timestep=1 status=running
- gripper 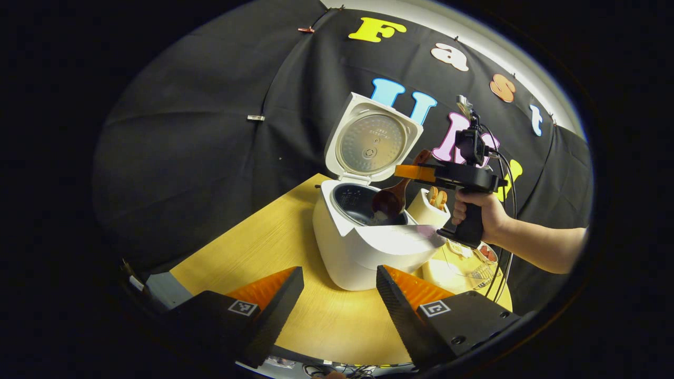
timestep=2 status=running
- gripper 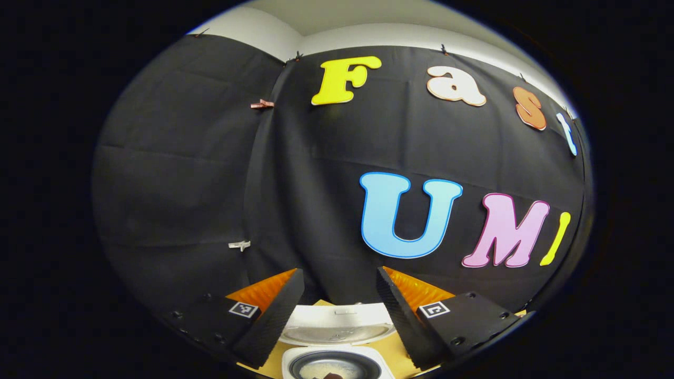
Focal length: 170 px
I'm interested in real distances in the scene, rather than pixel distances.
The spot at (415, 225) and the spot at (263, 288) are 0.47 m apart.
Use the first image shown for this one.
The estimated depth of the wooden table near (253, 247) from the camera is 0.34 m.
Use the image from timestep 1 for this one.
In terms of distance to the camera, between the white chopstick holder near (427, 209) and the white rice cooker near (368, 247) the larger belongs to the white chopstick holder.
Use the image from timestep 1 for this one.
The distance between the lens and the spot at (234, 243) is 0.33 m.
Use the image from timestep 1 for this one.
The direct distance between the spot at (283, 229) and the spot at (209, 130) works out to 0.57 m.
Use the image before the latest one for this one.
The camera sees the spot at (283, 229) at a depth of 0.43 m.
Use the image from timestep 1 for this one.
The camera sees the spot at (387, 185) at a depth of 0.81 m.
